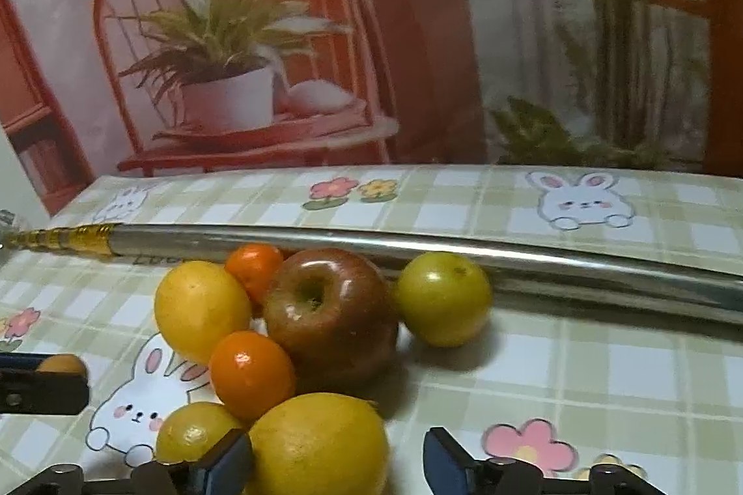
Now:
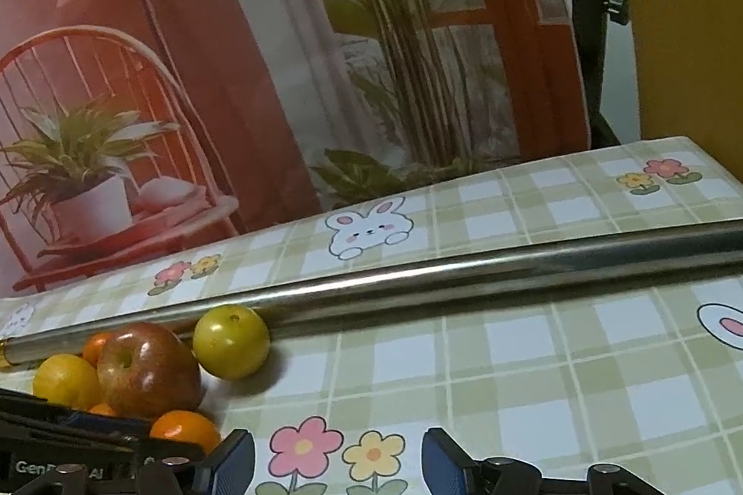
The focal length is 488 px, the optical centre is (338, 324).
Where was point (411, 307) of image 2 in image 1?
[645, 311]
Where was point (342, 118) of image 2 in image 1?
[535, 68]
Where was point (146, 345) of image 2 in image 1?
[349, 283]
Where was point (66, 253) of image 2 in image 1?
[185, 140]
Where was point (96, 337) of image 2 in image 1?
[247, 249]
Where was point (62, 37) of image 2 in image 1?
out of view
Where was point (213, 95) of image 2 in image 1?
[398, 6]
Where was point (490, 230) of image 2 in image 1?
[715, 245]
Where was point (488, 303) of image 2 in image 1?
[724, 331]
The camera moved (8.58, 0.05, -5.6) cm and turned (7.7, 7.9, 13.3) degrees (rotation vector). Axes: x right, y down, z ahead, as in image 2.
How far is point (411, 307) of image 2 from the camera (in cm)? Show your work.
Same point in image 1: (645, 311)
Lens distortion: too large to triangulate
Depth by eye ~ 30.3 cm
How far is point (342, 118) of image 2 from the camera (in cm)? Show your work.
Same point in image 1: (535, 68)
Lens distortion: too large to triangulate
Depth by eye ~ 58.2 cm
